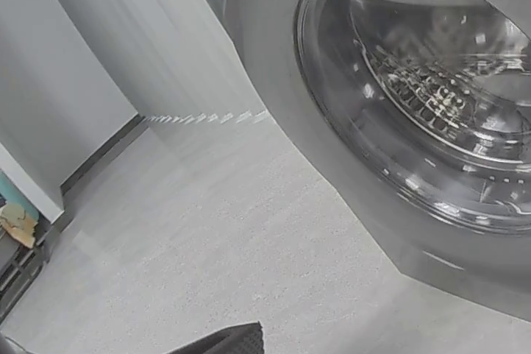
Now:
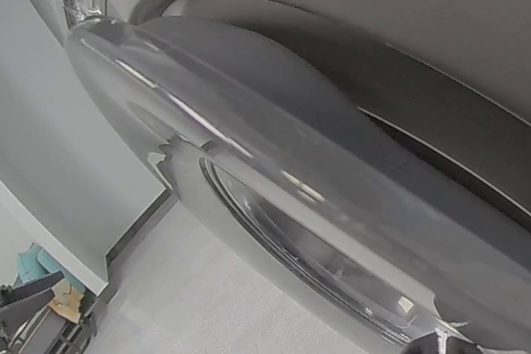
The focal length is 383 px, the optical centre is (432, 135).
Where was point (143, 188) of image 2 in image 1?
[107, 117]
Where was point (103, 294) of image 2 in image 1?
[57, 223]
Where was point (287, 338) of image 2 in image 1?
[263, 253]
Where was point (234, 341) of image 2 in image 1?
[205, 259]
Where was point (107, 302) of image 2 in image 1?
[60, 231]
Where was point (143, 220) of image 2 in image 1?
[102, 152]
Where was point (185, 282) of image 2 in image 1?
[149, 208]
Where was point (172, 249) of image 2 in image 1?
[133, 179]
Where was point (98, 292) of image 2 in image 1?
[52, 220]
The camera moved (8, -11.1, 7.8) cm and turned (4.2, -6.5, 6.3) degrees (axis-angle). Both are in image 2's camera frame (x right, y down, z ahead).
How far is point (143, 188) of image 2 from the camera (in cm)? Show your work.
Match in image 1: (107, 117)
Lens distortion: too large to triangulate
Depth by eye ≈ 303.6 cm
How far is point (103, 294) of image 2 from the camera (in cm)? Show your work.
Match in image 1: (57, 223)
Lens distortion: too large to triangulate
Depth by eye ≈ 211.6 cm
